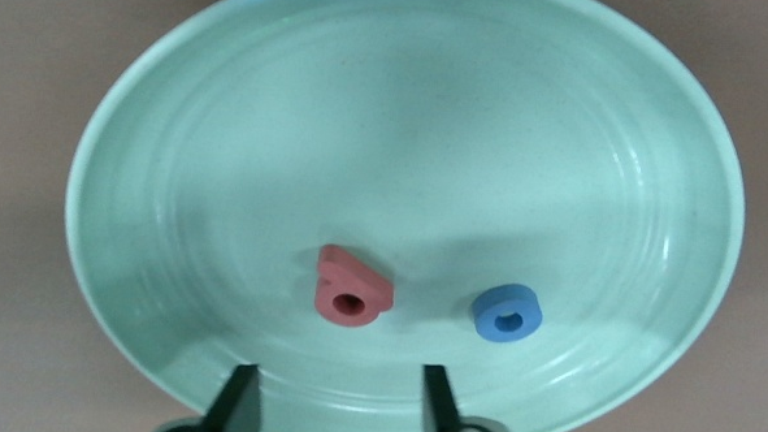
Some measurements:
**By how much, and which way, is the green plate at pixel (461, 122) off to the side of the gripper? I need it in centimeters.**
3.6 right

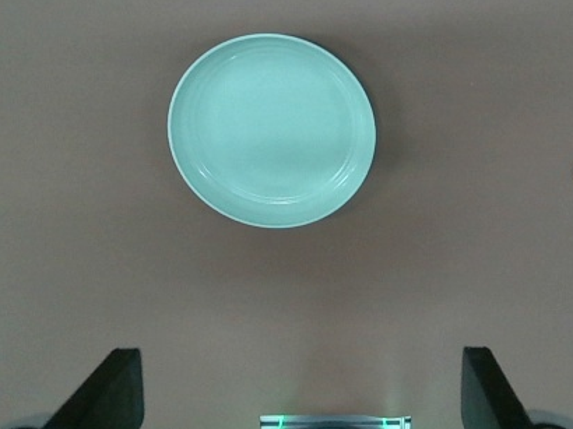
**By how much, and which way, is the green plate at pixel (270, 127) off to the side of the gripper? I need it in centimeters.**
5.8 left

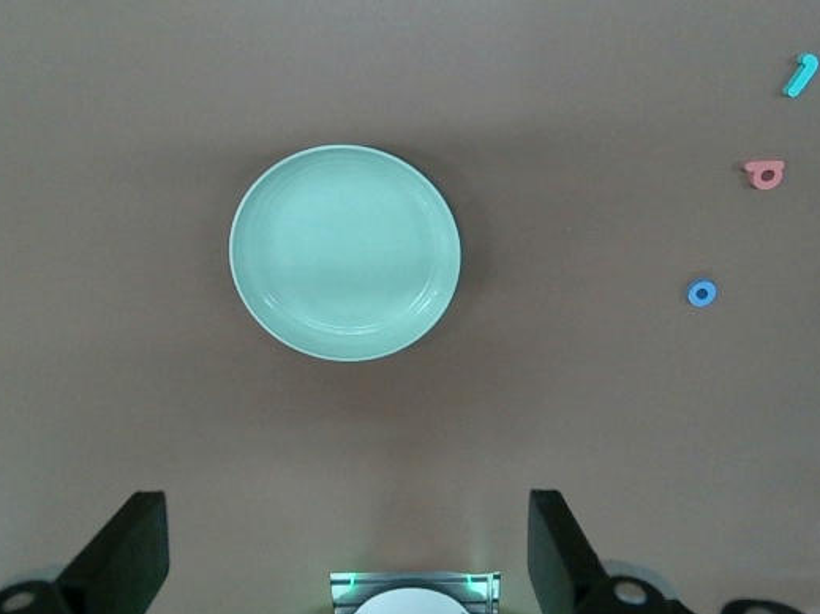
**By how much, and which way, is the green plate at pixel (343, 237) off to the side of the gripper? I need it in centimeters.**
3.0 left

